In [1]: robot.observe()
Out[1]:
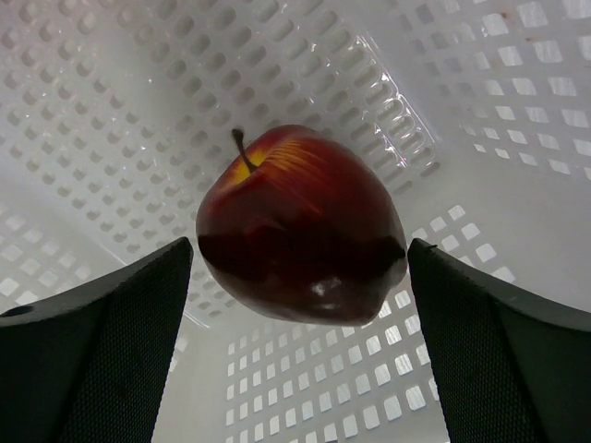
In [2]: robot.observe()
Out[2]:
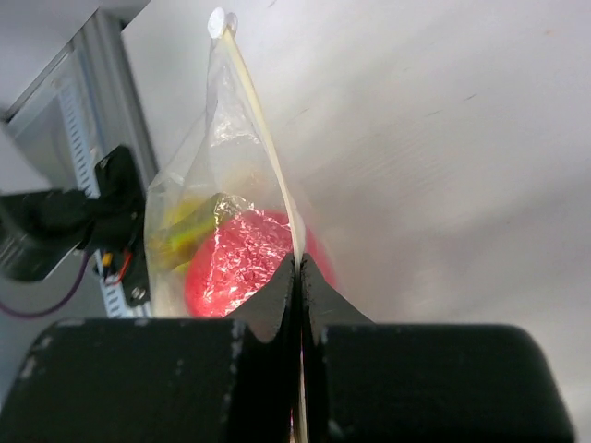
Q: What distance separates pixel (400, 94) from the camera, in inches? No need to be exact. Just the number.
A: 11
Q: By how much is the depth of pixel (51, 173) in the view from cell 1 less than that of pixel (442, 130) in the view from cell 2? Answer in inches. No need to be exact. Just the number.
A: 3
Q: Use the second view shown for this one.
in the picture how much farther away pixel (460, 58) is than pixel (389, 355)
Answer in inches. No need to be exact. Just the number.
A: 9
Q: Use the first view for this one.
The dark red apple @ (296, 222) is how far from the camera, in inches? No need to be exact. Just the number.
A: 5
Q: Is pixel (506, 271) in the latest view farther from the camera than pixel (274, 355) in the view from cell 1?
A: yep
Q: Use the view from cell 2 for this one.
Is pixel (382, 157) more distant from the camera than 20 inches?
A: nope
